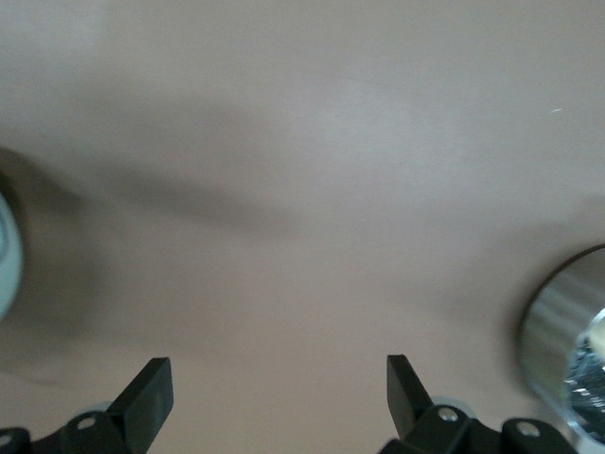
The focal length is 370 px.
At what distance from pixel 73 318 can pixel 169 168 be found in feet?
0.673

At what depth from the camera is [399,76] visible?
36.2 cm

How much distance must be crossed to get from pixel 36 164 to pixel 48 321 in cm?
17.5

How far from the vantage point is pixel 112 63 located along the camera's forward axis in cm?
33.6

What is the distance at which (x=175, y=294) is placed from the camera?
0.408 m

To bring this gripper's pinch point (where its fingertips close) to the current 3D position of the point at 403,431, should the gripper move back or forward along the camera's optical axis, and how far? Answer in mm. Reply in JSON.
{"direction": "back", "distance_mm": 41}

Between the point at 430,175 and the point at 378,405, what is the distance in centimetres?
30.3

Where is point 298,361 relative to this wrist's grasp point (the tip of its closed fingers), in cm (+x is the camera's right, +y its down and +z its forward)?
(0.3, 10.3, 28.3)

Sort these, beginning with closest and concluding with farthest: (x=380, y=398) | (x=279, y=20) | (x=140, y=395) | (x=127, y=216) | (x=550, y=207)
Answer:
(x=140, y=395) < (x=279, y=20) < (x=127, y=216) < (x=550, y=207) < (x=380, y=398)

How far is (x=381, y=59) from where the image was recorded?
0.356 m

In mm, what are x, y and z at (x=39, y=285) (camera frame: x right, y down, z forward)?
(-286, 61, 391)

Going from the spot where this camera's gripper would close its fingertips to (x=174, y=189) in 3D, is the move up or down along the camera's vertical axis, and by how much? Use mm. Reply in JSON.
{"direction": "up", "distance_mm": 100}

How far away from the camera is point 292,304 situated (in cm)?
42.3

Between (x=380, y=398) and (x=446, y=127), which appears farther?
(x=380, y=398)

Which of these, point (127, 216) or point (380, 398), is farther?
point (380, 398)

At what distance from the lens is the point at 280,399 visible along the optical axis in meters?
0.461

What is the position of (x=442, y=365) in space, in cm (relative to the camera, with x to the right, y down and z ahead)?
(17.7, 17.6, 46.7)

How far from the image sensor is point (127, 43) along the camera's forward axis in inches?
13.10

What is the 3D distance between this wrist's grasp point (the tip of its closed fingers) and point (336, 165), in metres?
0.256

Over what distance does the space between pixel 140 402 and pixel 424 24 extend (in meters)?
0.383

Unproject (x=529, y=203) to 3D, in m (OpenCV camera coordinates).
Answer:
(0.256, -0.028, 0.413)

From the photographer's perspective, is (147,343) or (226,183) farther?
(147,343)

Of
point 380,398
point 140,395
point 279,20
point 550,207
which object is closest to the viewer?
point 140,395

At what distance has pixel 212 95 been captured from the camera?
352mm

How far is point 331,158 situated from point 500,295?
271 millimetres

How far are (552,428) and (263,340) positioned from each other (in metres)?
0.367

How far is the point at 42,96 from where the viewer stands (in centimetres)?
33.9
